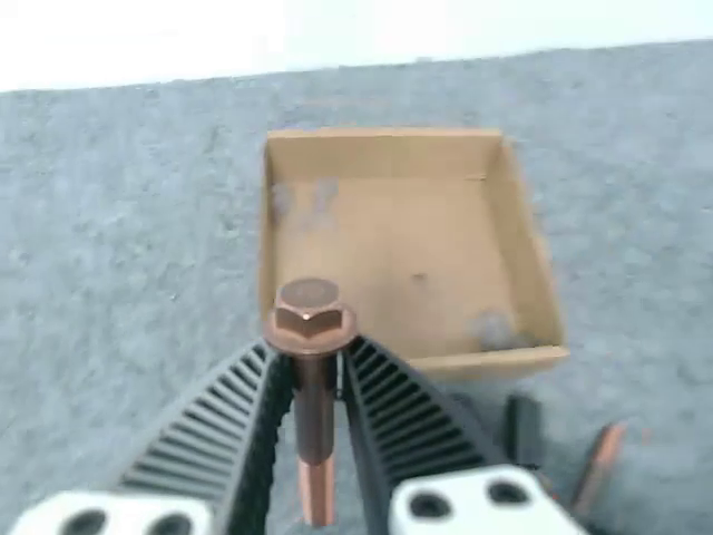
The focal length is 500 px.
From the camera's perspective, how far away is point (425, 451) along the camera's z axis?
87mm

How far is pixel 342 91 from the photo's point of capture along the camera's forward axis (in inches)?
13.74

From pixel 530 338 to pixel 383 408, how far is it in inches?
7.67

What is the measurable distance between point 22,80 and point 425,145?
0.916 feet

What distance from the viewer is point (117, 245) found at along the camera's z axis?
0.967 feet

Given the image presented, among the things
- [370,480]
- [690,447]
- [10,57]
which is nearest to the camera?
[370,480]

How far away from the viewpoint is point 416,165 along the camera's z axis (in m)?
0.313

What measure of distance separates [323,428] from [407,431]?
41mm

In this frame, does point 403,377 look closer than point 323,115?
Yes

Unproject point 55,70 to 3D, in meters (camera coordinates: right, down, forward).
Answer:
(-0.208, -0.139, 0.349)

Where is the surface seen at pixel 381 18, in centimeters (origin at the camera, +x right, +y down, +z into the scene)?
(1.9, -18.4, 36.7)

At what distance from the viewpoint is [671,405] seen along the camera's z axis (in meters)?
0.261

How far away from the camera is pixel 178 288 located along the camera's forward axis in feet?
0.933

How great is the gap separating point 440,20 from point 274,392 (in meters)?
0.348

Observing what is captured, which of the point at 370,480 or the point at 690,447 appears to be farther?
the point at 690,447

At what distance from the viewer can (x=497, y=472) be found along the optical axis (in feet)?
0.258

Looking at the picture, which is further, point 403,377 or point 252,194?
point 252,194

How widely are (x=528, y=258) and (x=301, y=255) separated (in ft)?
0.421

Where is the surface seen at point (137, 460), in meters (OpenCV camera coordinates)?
(-0.036, 0.032, 0.084)

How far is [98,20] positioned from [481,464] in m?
0.384

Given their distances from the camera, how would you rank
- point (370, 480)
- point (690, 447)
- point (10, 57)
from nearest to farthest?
point (370, 480) → point (690, 447) → point (10, 57)

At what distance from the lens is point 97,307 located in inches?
11.01

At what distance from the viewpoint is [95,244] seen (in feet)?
0.967
